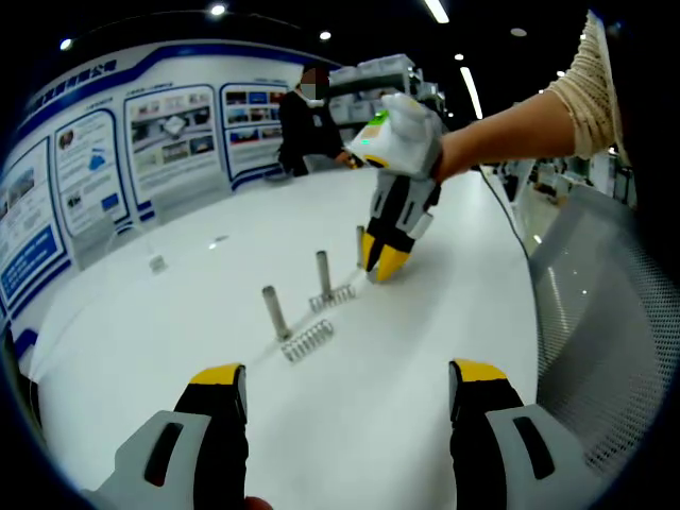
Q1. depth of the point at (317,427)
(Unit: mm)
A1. Approximately 128 mm.

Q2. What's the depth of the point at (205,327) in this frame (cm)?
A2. Approximately 22.2 cm.

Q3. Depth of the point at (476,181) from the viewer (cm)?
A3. Approximately 93.3 cm.

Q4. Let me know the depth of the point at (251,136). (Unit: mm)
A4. Approximately 2059 mm.

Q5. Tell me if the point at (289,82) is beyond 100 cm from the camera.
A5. Yep.

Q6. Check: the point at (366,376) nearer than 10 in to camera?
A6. Yep.

